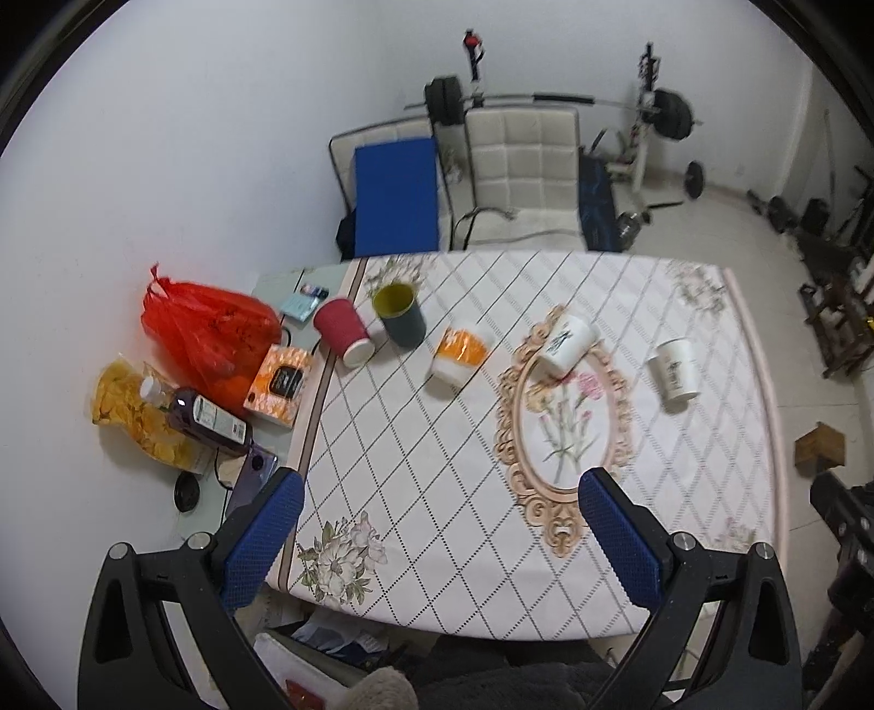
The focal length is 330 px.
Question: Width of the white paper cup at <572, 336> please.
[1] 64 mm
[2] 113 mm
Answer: [1]

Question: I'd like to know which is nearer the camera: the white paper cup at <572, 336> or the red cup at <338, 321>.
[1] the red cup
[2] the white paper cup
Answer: [2]

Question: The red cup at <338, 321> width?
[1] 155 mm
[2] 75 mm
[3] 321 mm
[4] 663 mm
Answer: [2]

